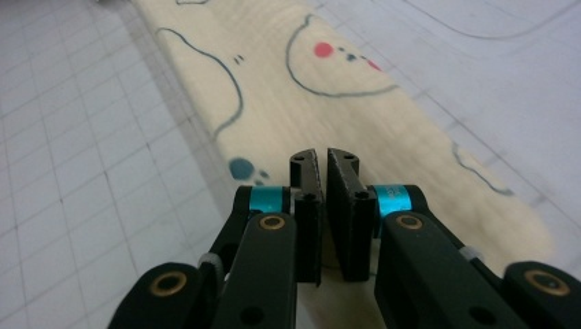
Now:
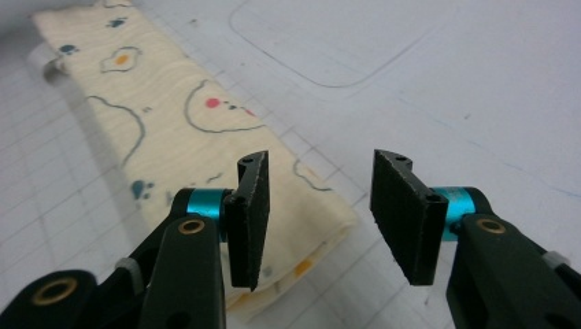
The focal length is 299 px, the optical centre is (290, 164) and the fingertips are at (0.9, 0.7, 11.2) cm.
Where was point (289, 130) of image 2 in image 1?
[422, 94]
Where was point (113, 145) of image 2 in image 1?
[199, 104]
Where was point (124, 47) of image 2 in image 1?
out of view
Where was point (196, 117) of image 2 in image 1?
[302, 71]
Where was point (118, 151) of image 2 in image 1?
[207, 114]
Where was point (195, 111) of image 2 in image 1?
[300, 63]
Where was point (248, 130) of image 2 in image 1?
[376, 96]
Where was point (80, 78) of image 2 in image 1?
[153, 11]
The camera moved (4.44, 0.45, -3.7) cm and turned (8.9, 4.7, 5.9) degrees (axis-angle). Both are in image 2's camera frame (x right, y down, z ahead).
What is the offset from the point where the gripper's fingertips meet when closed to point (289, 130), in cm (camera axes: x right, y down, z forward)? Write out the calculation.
Match in image 1: (422, 94)
Lens distortion: small
With the camera's turn undone = (422, 94) rotated by (-8.9, -4.7, -5.9) degrees = (386, 132)
Shift in x = 386 - 289 = 97 px
Pixels from centre = 386 - 290 = 96 px
Depth = (focal length * move right - pixels from centre * move ahead) / shift = (299 * 4.44 - 96 * (-3.7)) / 97 = (1327.56 - (-355.2)) / 97 = 1682.76 / 97 = 17.3 cm
Right of the camera = (x - centre x) * depth / focal length = (289 - 290) * 17.3 / 299 = -0.1 cm
Down from the camera = (y - centre y) * depth / focal length = (130 - 164) * 17.3 / 299 = -2.0 cm
Offset = (right, down, depth) - fingertips = (-0.1, -2.0, 17.3) - (0.9, 0.7, 11.2) = (-1.0, -2.7, 6.1) cm
Between the fingers? no
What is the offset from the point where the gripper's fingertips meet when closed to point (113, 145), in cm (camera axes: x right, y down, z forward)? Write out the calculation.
Match in image 1: (199, 104)
Lens distortion: small
With the camera's turn undone = (199, 104) rotated by (-8.9, -4.7, -5.9) degrees = (170, 161)
Shift in x = 170 - 113 = 57 px
Pixels from centre = 170 - 290 = -120 px
Depth = (focal length * move right - pixels from centre * move ahead) / shift = (299 * 4.44 - (-120) * (-3.7)) / 57 = (1327.56 - 444) / 57 = 883.56 / 57 = 15.5 cm
Right of the camera ~ -9.3 cm
Down from the camera ~ -0.9 cm
Offset = (right, down, depth) - fingertips = (-9.3, -0.9, 15.5) - (0.9, 0.7, 11.2) = (-10.2, -1.6, 4.3) cm
Between the fingers? no
